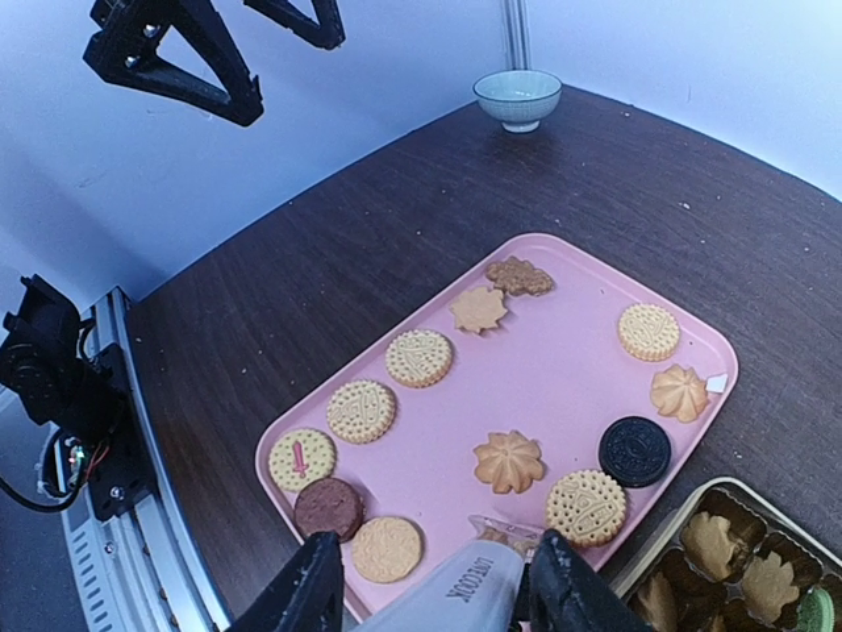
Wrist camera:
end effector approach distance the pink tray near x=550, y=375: 19.7 cm
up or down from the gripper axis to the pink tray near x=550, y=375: Down
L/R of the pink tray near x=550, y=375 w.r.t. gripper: Right
